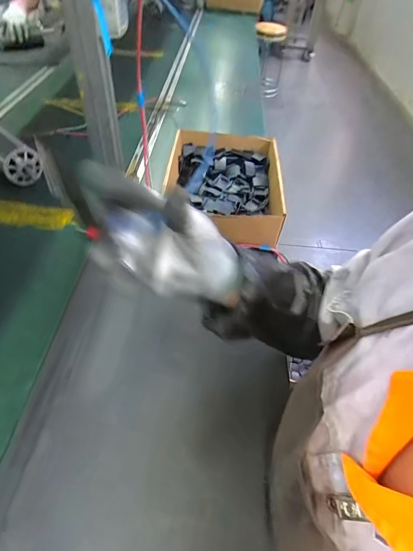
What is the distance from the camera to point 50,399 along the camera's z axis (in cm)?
41.9

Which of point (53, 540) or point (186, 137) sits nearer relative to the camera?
point (53, 540)

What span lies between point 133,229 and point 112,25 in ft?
1.04

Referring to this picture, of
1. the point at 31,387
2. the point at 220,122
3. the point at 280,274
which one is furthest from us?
the point at 220,122

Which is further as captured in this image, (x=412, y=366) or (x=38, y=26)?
(x=38, y=26)

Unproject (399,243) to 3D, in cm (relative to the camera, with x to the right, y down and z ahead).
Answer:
(15.6, -2.6, 26.9)

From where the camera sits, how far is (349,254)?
1802 mm

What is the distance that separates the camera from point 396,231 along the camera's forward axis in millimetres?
270

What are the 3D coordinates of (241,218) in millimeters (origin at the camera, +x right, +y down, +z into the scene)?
(61, -99, 573)

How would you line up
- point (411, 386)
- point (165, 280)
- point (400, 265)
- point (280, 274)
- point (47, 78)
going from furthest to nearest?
1. point (47, 78)
2. point (280, 274)
3. point (165, 280)
4. point (400, 265)
5. point (411, 386)

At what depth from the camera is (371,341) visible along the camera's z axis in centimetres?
25.4

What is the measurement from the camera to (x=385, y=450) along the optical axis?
0.666ft

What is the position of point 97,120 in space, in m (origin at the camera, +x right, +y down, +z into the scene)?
(-0.170, -0.242, 0.517)

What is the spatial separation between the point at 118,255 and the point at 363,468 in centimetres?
23.6

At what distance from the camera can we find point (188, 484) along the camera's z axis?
0.39 m

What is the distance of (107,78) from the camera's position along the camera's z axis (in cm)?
46.8

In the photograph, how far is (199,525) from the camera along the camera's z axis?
1.161 feet

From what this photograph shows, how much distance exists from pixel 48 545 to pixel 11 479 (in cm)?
7.9

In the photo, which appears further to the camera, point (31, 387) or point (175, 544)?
point (31, 387)

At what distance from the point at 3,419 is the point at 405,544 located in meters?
0.42

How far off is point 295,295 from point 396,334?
146 millimetres

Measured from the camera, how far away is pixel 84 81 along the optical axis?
46.6 centimetres

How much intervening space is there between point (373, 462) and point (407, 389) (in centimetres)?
5.1
